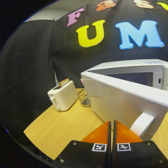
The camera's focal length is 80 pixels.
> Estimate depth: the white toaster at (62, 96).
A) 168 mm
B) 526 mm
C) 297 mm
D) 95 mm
B)
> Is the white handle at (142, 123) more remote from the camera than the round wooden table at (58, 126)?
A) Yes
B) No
B)
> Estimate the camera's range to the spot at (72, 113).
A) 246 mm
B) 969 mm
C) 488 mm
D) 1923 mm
C)
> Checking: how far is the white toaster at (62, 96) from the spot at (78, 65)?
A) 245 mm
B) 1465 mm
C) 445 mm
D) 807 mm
C)
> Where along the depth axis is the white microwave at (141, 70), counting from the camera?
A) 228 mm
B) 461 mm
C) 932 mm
A)
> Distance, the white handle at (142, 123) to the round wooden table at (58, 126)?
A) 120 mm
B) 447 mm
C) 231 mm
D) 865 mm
B)
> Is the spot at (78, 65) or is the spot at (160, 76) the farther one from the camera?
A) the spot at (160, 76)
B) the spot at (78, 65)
B)
